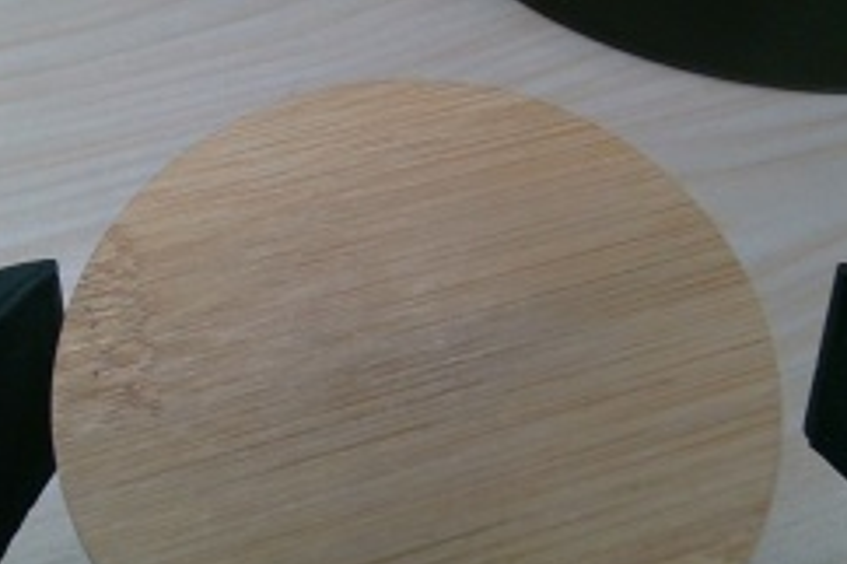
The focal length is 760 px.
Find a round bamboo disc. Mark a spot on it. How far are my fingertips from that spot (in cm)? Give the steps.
Where the fingertips would meet: at (436, 299), depth ≈ 11.4 cm
Round bamboo disc: at (418, 376), depth ≈ 7.4 cm
Forward = object depth - fingertip depth = 7.4 - 11.4 = -4.0 cm
Right of the fingertips ≈ -0.5 cm
Down from the fingertips ≈ 0.5 cm
Straight-line distance = √(forward² + right² + down²) = √((-4.0)² + (-0.5)² + 0.5²) = 4.1 cm
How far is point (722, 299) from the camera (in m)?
0.077
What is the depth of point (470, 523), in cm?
6.5
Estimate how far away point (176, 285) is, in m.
0.080
